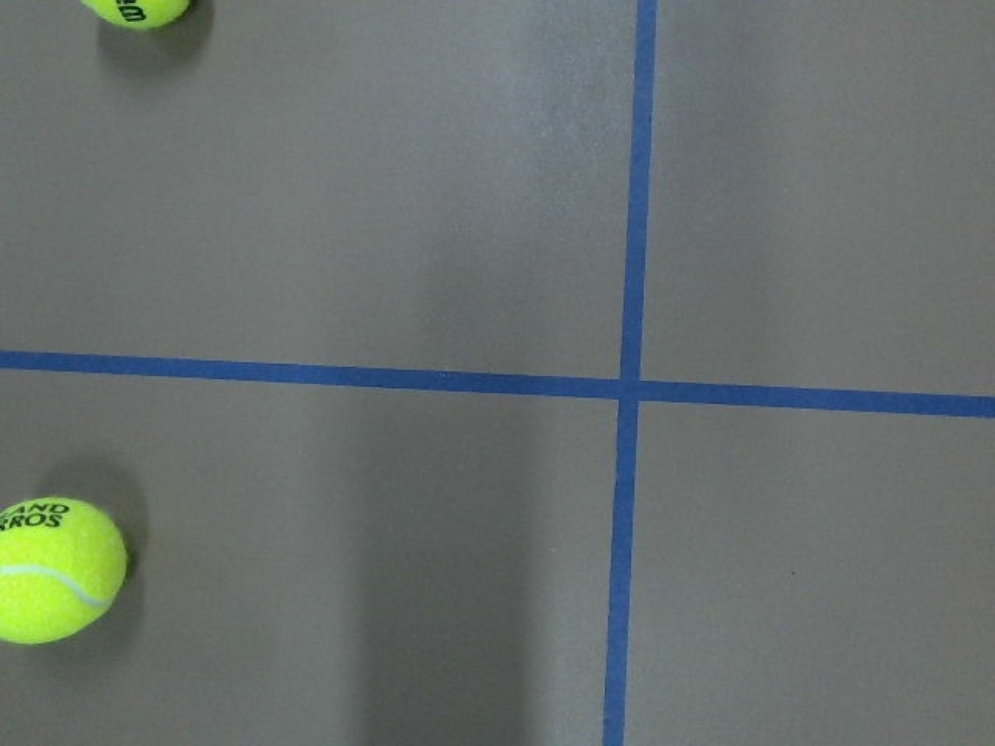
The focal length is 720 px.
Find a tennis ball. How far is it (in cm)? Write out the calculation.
Location: (64, 558)
Edges: (63, 498), (63, 637)
Span in the image = 637 - 498 = 139 px
Actual span ≈ 6.5 cm
Distance from the camera = focal length × actual span / span in the image = 720 × 6.5 / 139 = 33.7 cm
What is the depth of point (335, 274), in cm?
38.2
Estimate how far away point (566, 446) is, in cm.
36.2
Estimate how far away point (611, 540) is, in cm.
35.6
